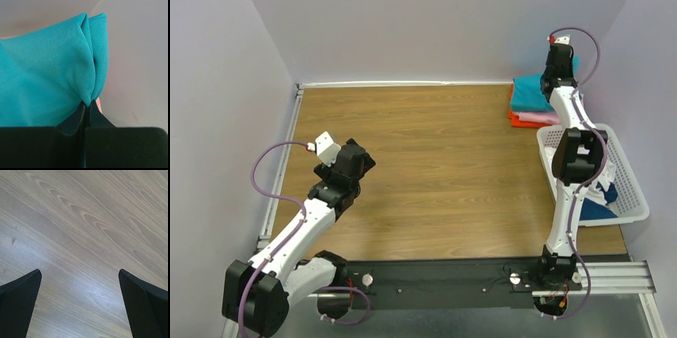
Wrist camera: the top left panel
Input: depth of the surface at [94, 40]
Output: 13 cm.
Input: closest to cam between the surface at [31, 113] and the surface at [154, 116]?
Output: The surface at [31, 113].
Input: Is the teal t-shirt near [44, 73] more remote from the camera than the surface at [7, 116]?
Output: No.
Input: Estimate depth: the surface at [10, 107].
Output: 20 cm.
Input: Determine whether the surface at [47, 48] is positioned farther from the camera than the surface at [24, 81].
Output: No.
